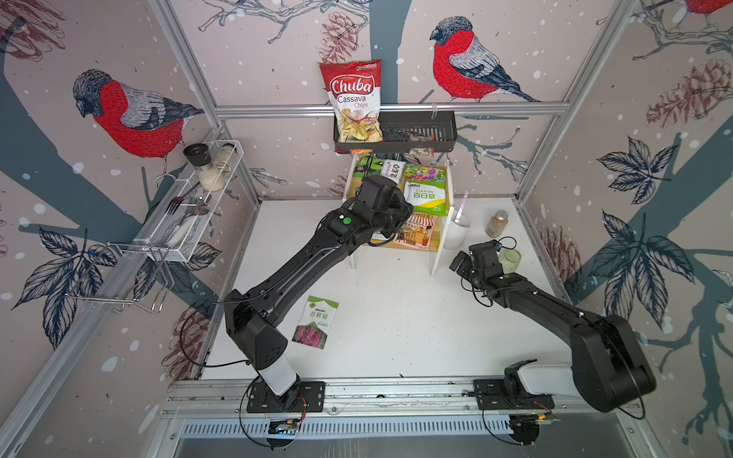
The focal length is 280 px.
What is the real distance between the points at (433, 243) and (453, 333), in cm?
28.3
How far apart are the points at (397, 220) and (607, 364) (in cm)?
43.8
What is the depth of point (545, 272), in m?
1.005
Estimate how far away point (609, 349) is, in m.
0.478
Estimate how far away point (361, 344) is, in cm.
84.1
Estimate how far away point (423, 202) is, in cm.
74.9
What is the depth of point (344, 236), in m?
0.507
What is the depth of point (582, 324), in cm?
46.4
